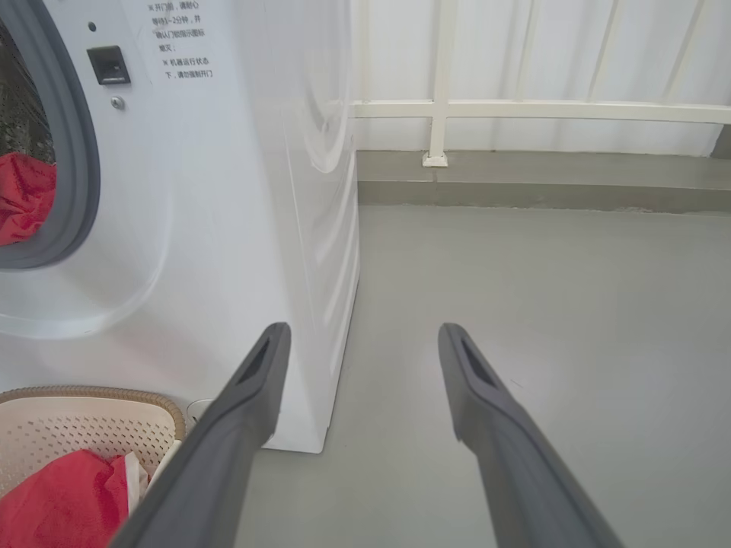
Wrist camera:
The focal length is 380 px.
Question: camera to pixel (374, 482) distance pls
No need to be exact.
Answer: 414 mm

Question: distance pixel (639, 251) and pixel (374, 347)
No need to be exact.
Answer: 597 mm

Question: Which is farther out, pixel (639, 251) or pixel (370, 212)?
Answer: pixel (370, 212)

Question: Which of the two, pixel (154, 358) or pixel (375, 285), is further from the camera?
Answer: pixel (375, 285)

